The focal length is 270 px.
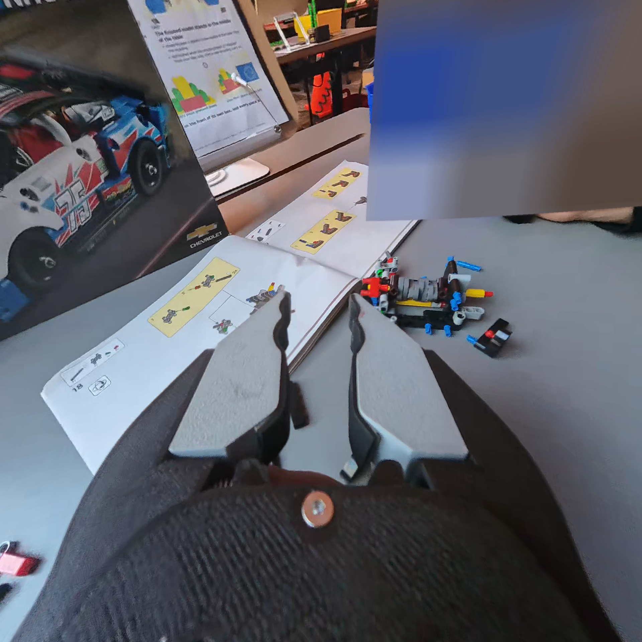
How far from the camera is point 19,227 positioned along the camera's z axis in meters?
0.263

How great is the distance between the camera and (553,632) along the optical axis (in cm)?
3.7

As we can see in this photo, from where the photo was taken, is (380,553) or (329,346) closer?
(380,553)

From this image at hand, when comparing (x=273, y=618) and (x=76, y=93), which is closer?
(x=273, y=618)

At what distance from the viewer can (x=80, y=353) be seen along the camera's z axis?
0.278 m

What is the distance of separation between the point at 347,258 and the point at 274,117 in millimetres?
319

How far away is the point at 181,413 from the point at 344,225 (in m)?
0.332

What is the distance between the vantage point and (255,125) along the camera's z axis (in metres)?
0.433

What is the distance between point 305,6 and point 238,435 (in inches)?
90.95

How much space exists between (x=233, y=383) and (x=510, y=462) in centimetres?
7.3

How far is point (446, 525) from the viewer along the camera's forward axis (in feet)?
0.156

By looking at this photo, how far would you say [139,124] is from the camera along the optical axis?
0.882ft

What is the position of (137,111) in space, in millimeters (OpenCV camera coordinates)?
(-179, -205, 263)

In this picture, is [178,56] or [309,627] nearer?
[309,627]

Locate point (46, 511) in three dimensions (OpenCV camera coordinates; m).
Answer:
(-0.190, 0.132, 0.187)

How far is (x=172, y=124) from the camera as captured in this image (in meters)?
0.282

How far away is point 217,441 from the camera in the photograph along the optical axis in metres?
0.065
